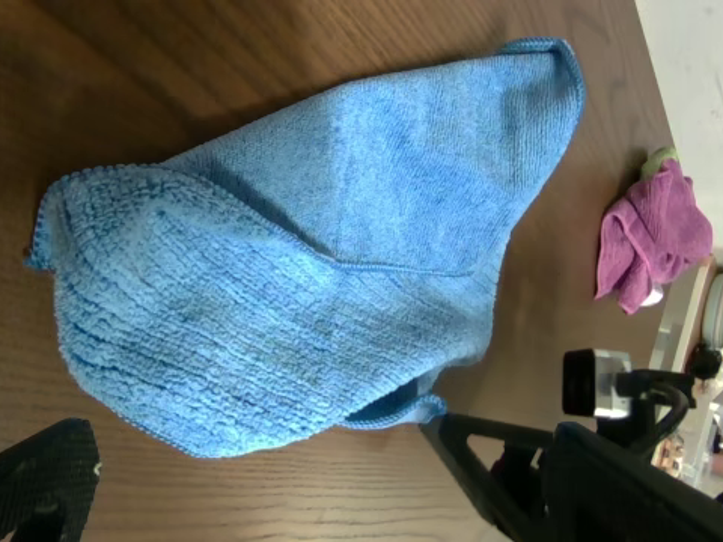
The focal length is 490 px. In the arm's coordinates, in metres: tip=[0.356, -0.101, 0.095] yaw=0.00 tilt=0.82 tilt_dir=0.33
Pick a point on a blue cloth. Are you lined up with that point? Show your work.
Blue cloth: pixel (273, 264)
Where the gripper would land if it went straight down: (122, 336)
Error right in the image ~ 0.065 m
Error up in the image ~ 0.014 m
Image right, in the arm's axes = (cos(yaw), sin(yaw)) = (cos(0.00), sin(0.00)) = (1.000, 0.000)
Image up, in the arm's axes = (-sin(yaw), cos(yaw)) = (0.000, 1.000)
Move = error right * image right + error up * image up = 0.065 * (1.000, 0.000) + 0.014 * (0.000, 1.000) = (0.065, 0.014) m
New position = tip + move = (0.356, -0.101) + (0.065, 0.014) = (0.421, -0.087) m
Distance to move = sqrt(0.065**2 + 0.014**2) = 0.066 m
Lined up (within 0.02 m)? 0.066 >= 0.02, so no
